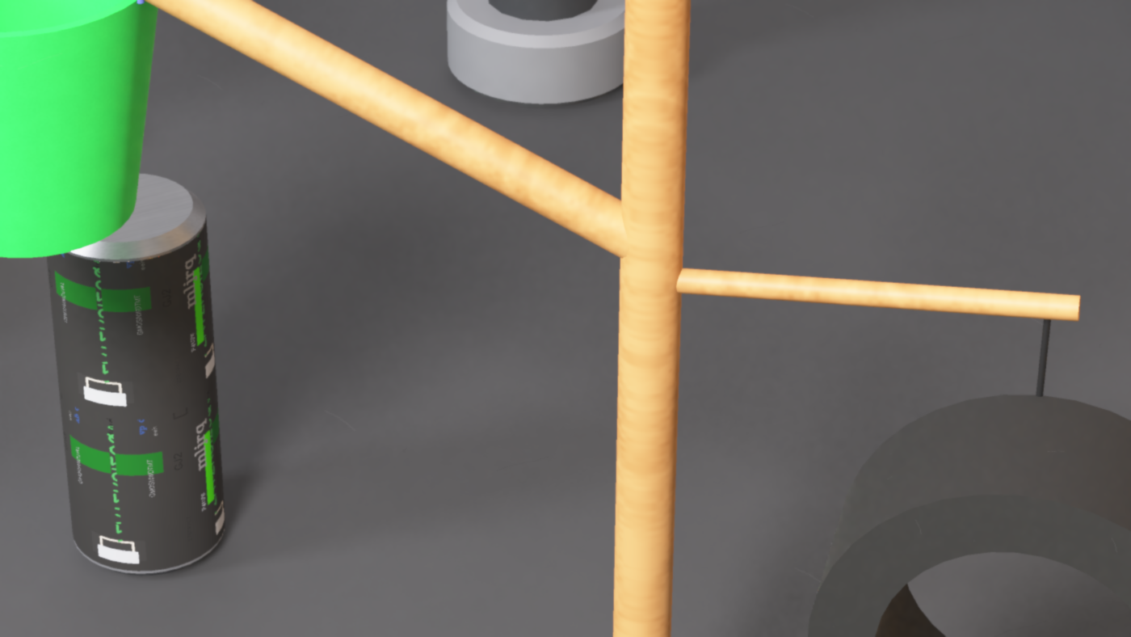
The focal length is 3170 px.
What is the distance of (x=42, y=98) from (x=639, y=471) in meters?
0.194

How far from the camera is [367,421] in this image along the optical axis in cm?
117.4

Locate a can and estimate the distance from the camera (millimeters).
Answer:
(140, 387), 1047 millimeters

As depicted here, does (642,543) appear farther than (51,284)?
No

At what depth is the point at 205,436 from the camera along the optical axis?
3.525ft

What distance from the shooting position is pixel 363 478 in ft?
3.750

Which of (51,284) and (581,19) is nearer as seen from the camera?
(51,284)

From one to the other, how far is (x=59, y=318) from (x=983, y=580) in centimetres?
32.8

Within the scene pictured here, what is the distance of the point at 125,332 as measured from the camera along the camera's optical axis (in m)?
1.035

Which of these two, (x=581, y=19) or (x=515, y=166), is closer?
(x=515, y=166)

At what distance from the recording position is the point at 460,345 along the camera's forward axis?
121.8 cm

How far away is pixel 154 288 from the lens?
1.029 meters

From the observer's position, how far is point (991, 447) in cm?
83.6

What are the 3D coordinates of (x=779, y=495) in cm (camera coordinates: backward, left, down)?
(-113.6, -7.7, 6.4)

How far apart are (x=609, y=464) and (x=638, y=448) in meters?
0.269

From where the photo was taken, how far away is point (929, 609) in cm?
108.1

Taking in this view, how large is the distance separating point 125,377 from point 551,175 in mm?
247

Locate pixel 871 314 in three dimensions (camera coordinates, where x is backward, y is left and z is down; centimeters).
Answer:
(-124.0, -12.0, -0.2)
